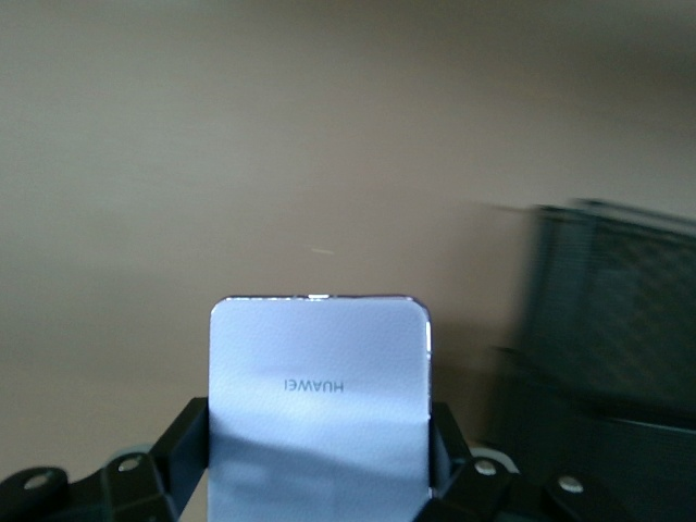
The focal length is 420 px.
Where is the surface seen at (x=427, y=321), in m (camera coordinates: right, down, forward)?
(0.026, 0.020, 0.142)

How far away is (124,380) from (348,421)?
1.007 ft

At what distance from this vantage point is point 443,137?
375mm

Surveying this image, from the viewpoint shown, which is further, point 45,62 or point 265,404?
point 45,62

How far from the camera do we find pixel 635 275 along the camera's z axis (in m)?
0.390

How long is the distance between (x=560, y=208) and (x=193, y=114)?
0.338 meters

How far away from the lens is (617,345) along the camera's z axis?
0.394m

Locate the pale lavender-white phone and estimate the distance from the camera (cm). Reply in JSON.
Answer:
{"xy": [318, 371], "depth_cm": 14.2}

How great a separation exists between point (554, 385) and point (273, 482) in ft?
0.789

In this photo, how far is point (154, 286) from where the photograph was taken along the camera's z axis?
1.203 ft

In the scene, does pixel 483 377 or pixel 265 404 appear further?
pixel 483 377

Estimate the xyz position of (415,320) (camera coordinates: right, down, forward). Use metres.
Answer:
(0.022, 0.019, 0.141)

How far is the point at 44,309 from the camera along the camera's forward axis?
361mm

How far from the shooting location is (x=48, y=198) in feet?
1.171

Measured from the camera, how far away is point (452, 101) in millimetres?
373

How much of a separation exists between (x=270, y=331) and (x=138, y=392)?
292mm

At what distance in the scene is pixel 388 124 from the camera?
1.218 ft
